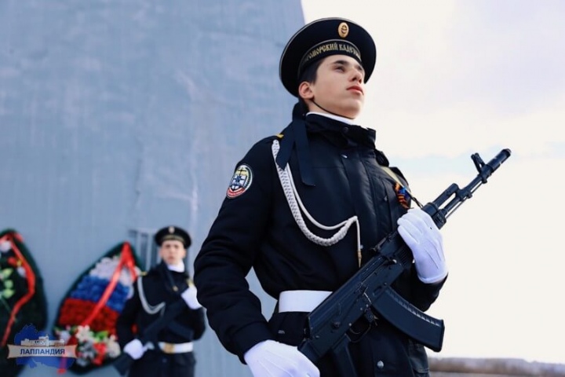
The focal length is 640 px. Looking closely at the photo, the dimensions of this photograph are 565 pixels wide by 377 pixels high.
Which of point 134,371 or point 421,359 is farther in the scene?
point 134,371

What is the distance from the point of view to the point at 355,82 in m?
1.94

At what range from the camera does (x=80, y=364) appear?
582cm

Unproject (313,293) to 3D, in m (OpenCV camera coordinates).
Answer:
(0.08, 0.27, 1.65)

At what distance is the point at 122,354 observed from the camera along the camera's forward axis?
5.16m

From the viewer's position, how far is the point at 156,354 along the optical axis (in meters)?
4.92

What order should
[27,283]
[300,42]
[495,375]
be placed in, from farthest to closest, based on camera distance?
1. [27,283]
2. [495,375]
3. [300,42]

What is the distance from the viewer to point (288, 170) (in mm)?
1792

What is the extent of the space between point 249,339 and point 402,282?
1.61 ft

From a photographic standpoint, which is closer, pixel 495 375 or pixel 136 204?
pixel 495 375

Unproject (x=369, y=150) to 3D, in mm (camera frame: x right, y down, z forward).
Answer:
(264, -115, 1937)

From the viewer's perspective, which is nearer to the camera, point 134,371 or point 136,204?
point 134,371

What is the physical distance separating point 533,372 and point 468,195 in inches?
122

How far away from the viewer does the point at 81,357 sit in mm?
5812

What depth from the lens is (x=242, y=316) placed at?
1594mm

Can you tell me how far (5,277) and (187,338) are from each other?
74.5 inches

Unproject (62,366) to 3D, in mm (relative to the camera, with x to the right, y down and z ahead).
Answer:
(-1996, 1612, 5816)

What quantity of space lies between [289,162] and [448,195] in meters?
0.51

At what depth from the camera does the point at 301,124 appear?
1.90 meters

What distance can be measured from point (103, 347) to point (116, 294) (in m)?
0.49

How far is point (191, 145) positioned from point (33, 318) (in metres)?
2.27

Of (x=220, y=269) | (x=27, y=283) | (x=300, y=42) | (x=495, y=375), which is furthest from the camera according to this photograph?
(x=27, y=283)

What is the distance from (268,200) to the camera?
1787 mm
